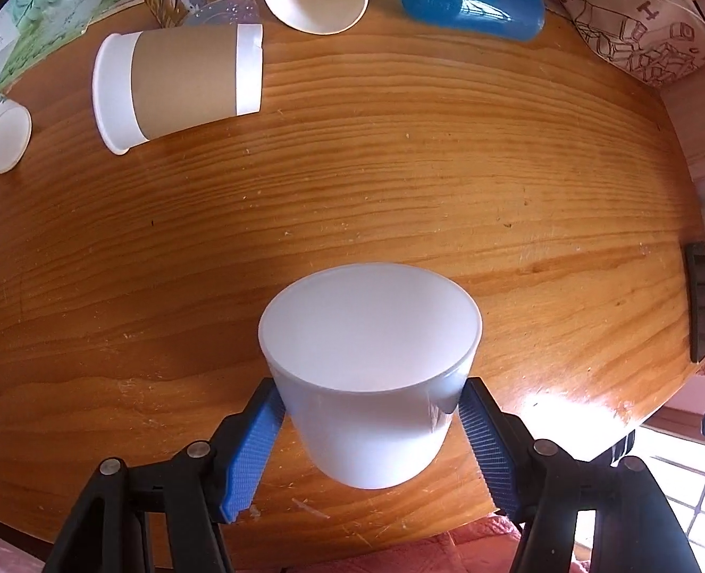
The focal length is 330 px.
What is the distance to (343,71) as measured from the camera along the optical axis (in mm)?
181

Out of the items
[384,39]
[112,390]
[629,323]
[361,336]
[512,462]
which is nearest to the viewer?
[512,462]

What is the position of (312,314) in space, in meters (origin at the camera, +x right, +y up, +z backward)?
(-0.012, -0.009, -0.099)

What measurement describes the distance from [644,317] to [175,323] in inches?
14.63

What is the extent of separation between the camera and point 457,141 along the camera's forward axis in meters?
0.190

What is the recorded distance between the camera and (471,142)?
0.627ft

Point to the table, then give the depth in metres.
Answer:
(421, 156), 0.185 metres

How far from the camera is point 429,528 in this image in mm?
171

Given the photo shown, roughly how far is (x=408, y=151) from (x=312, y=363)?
0.486 feet

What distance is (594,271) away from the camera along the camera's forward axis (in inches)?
7.98

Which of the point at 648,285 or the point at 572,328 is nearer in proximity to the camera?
the point at 572,328

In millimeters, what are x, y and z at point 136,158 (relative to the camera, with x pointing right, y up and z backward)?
(-133, 80, -158)

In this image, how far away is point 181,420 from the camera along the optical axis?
0.154 meters

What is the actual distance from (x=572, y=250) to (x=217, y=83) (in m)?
0.247

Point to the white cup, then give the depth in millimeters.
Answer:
[368, 369], 83 millimeters

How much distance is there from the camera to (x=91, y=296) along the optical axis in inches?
5.88

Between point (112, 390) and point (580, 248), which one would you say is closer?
point (112, 390)

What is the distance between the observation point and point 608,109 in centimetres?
22.5

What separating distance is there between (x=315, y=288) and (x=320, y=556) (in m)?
0.182
